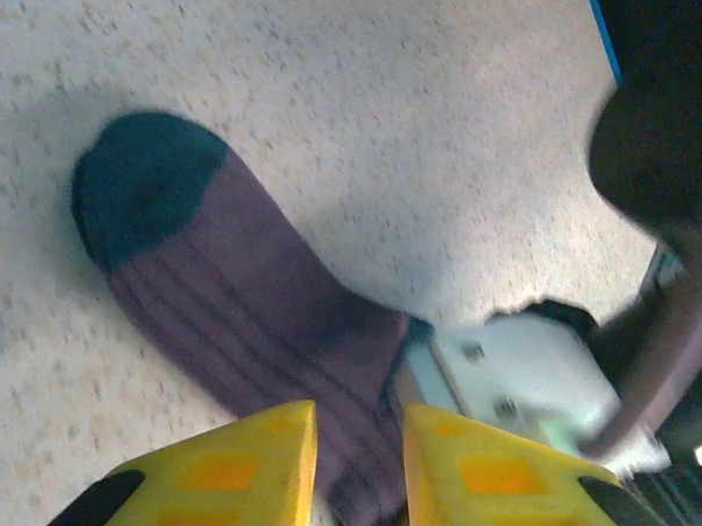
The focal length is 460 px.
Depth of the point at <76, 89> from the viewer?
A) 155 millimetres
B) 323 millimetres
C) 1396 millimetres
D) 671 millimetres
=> A
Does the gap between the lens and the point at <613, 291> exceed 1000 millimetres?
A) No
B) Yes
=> A
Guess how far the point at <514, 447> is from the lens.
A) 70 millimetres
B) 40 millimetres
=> A
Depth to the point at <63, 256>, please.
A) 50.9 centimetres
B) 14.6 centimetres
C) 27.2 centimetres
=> B
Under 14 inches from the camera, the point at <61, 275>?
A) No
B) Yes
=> B
